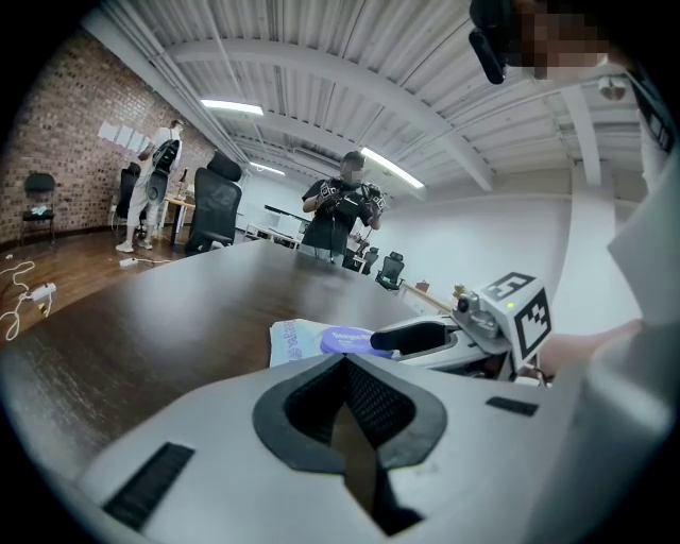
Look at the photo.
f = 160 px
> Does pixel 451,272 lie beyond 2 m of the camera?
yes
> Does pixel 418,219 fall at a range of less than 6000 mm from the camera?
yes
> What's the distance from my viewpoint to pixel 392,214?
461.2 cm
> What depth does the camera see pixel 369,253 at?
435.4 cm
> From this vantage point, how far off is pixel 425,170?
269.3 cm
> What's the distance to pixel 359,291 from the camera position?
64.7 cm
